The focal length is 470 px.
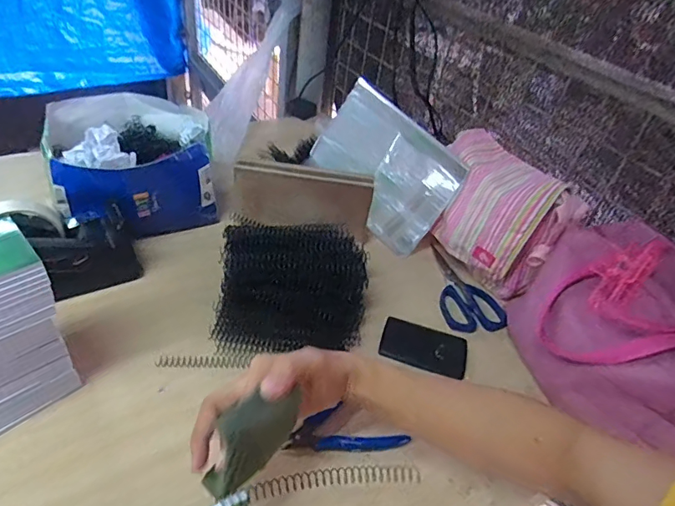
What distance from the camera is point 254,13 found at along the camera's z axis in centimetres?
131.2

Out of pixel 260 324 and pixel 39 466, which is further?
pixel 260 324

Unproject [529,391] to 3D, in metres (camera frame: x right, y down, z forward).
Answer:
(0.227, 0.165, 0.575)

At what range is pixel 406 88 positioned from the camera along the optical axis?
2.968ft

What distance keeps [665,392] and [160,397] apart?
50.5 centimetres

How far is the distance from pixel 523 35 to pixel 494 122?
0.436 feet

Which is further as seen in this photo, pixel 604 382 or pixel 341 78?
pixel 341 78

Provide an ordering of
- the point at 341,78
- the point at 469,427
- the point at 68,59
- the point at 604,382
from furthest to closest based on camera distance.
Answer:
1. the point at 68,59
2. the point at 341,78
3. the point at 604,382
4. the point at 469,427

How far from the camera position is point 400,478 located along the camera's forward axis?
398 mm

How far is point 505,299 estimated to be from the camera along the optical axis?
68.8 centimetres

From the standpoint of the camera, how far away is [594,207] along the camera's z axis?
669mm

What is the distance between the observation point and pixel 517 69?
69.6cm

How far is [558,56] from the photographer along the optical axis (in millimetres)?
644

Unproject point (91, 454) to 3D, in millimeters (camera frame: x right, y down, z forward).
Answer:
(-230, 189, 427)

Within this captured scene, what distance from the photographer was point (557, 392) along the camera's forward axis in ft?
1.875

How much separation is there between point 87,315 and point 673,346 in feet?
2.050

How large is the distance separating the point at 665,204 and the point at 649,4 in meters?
0.231

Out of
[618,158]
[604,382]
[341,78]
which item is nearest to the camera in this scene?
[604,382]

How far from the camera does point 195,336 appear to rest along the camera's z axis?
56.1 cm

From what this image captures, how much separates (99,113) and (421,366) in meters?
0.619

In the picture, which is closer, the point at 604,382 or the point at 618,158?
the point at 604,382

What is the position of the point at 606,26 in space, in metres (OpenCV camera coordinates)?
(0.311, -0.263, 0.563)

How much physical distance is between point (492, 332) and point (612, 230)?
19.4 cm
